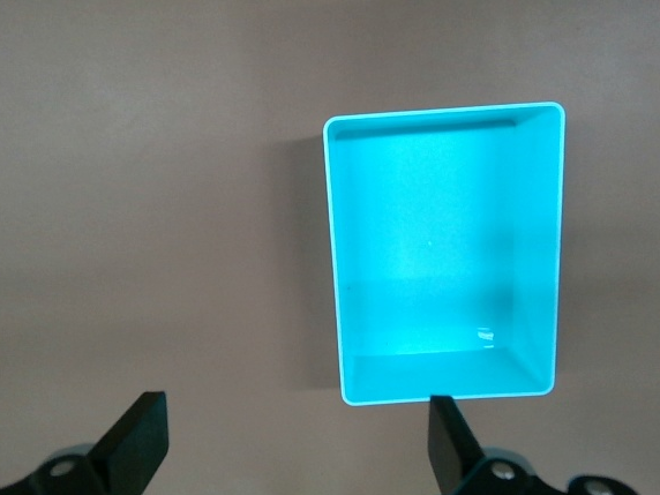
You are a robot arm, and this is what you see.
distance from the bin seen at (421, 240) to the spot at pixel (89, 158) (m): 0.40
d(the spot at pixel (653, 309), the spot at pixel (292, 234)) (m): 0.45
depth reading for the spot at pixel (385, 411) (m): 0.58
